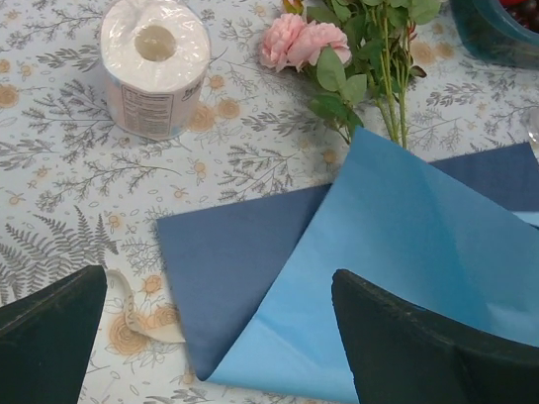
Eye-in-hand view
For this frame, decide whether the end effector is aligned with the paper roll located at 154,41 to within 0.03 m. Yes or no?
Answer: no
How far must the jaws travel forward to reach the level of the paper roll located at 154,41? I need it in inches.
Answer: approx. 11.7 in
